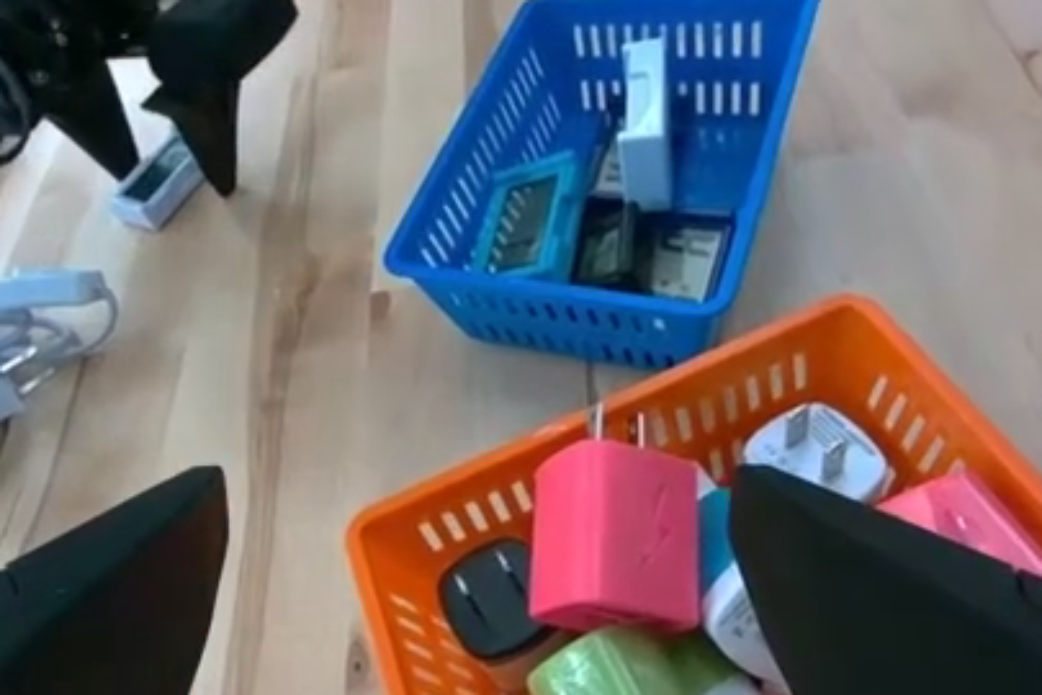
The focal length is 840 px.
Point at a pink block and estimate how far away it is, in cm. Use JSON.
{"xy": [616, 500], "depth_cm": 18.8}
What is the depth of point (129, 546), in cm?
8.0
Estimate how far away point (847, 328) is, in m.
0.215
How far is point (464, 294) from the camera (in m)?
0.283
